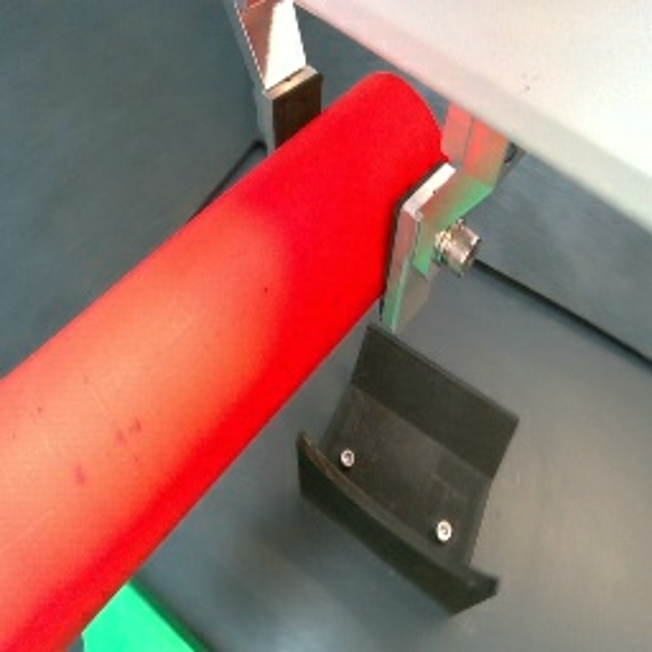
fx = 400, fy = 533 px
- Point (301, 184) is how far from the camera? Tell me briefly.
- The distance from the camera to point (301, 184) is 12 centimetres.
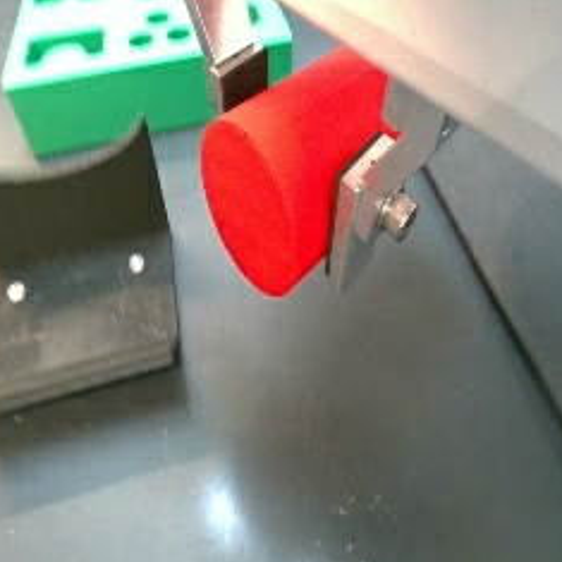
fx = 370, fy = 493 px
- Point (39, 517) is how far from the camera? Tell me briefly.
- The distance from the camera to point (39, 517) is 18 centimetres.
